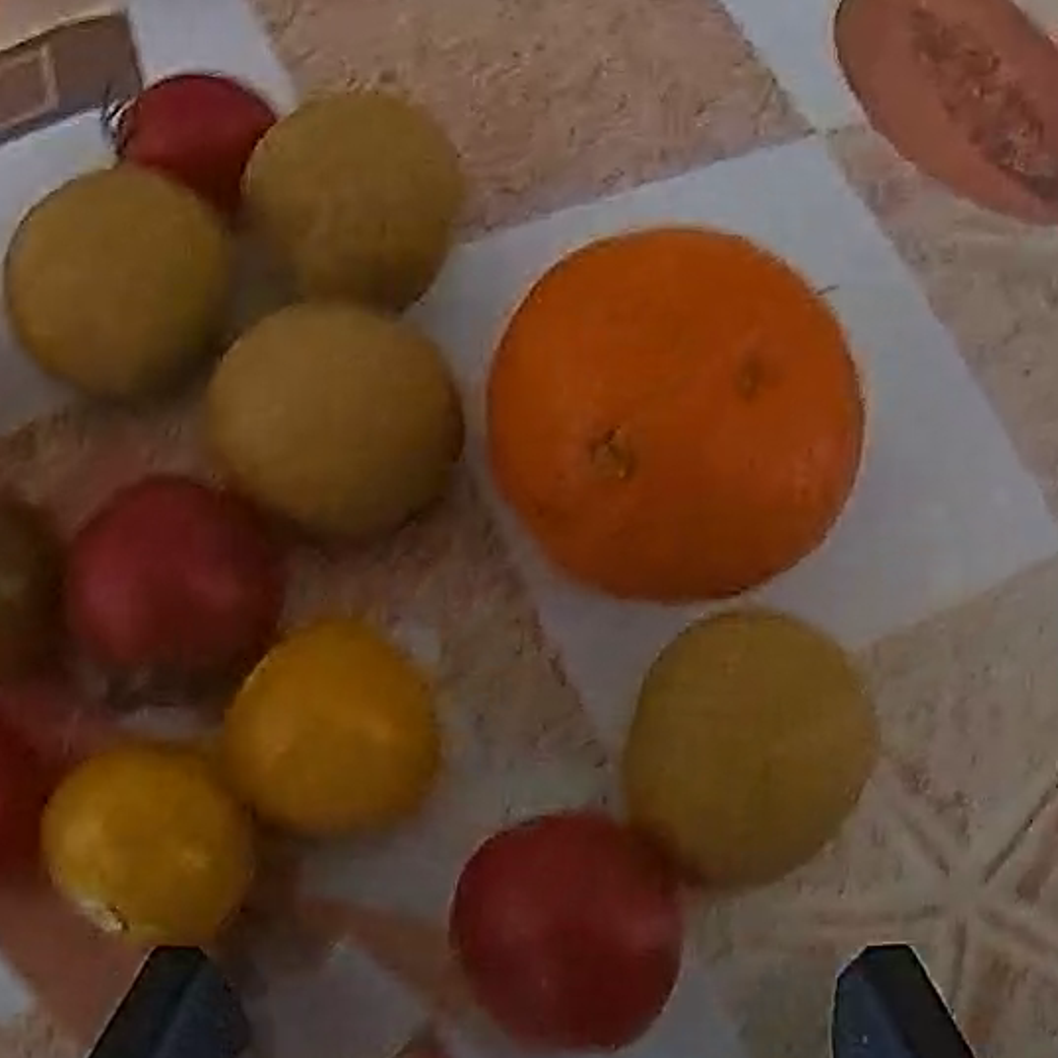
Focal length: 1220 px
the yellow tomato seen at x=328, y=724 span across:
2.1 cm
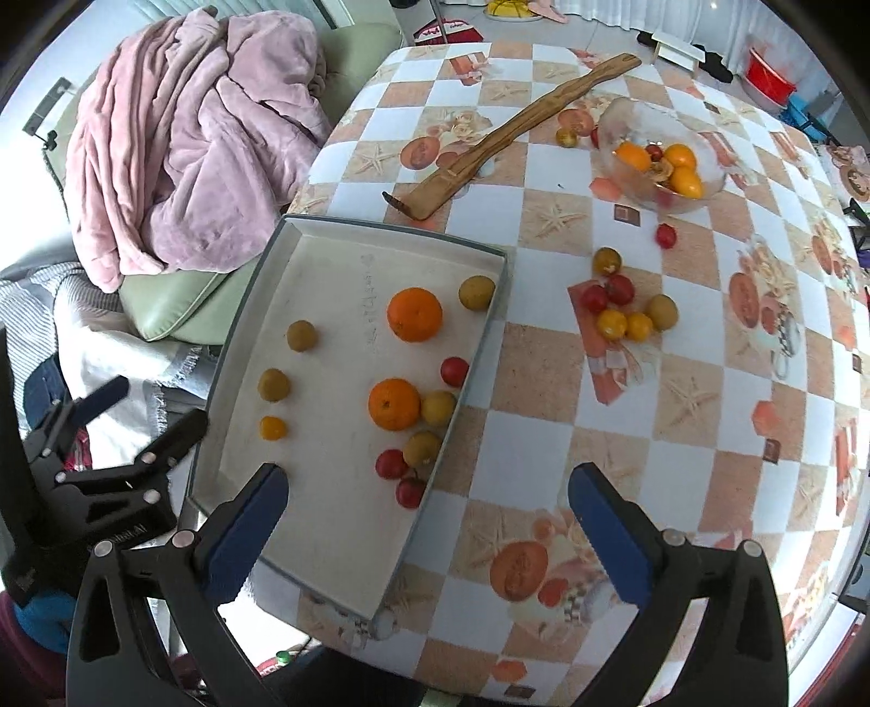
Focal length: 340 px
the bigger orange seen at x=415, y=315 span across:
3.8 cm
